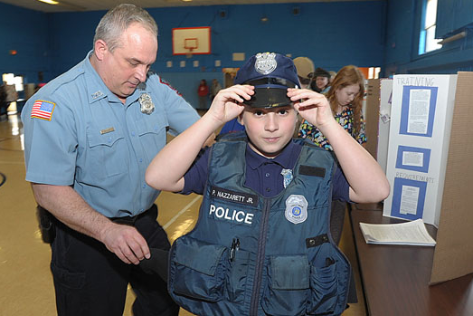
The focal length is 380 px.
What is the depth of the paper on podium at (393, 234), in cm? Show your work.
Opposite edges: (360, 230), (428, 232)
Physical size ≈ 30.2 cm
Apparent size = √((428 - 360)² + (232 - 230)²) = 68 px
Distance from the camera = focal length · physical size / apparent size = 380 · 30.2 / 68 = 168.8 cm
